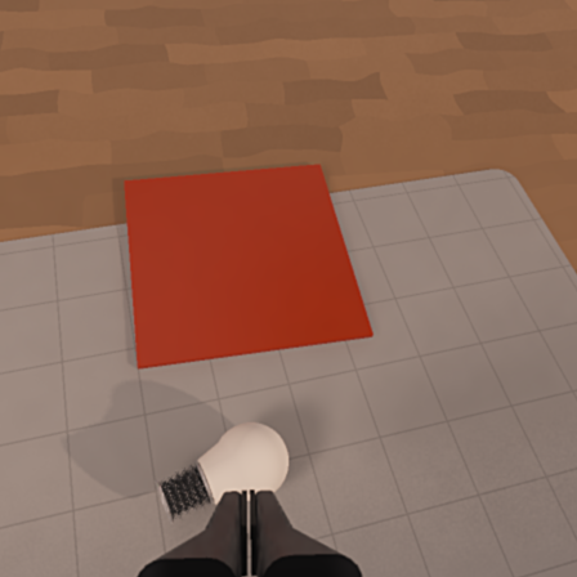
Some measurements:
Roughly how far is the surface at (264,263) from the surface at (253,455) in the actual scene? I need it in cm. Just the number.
10.3
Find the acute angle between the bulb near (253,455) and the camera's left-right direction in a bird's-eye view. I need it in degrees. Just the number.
27
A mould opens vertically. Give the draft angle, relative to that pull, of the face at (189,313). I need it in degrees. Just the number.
90
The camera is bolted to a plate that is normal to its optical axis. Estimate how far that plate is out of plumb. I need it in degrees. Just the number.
58
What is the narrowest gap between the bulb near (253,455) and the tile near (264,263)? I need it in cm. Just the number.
3.7
